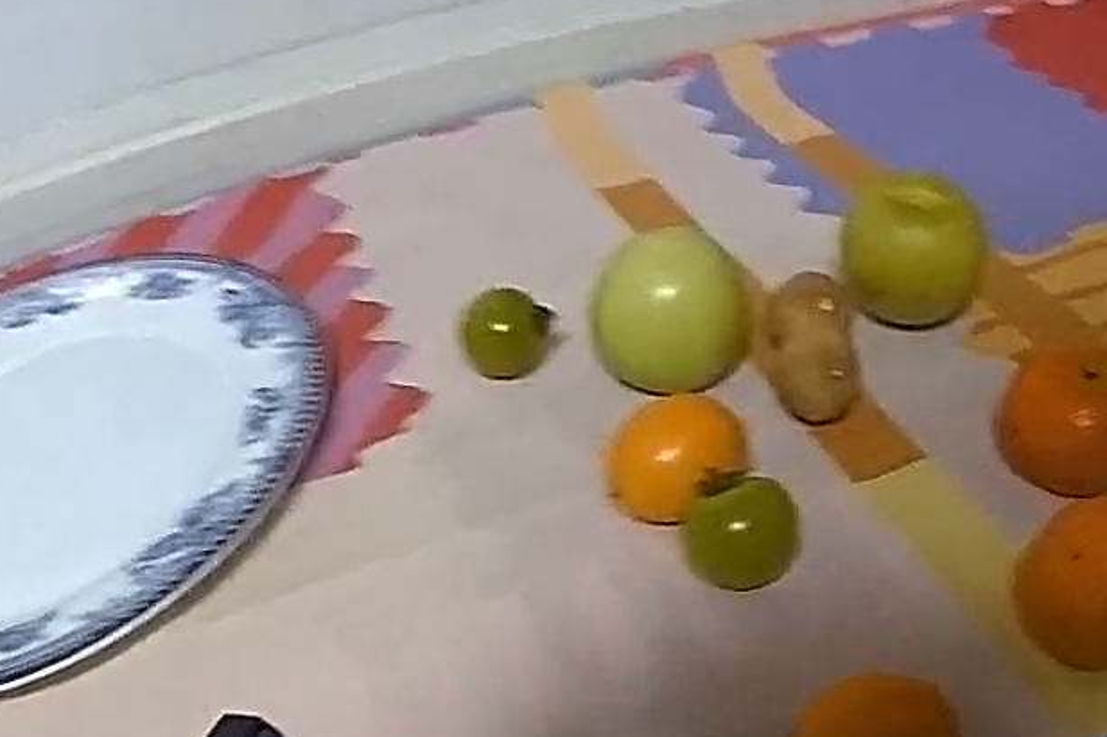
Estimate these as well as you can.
Check this for me: is the greenish tomato @ (740, 528) narrower than 1.9 cm? Write 1 for yes and 0 for no.
0
Answer right or left: where is the greenish tomato @ (740, 528) relative to the plate @ (52, 470) in the photo?
right
